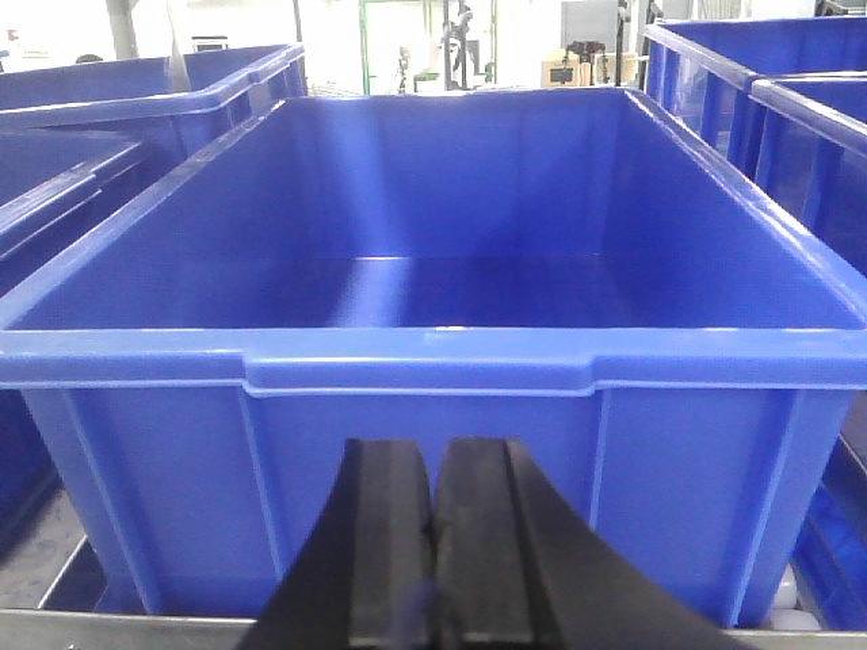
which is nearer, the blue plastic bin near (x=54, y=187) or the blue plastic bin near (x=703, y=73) the blue plastic bin near (x=54, y=187)
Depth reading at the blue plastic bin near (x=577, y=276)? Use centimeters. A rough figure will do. roughly 67 cm
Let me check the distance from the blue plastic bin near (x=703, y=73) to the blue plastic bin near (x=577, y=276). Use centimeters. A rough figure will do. roughly 38 cm
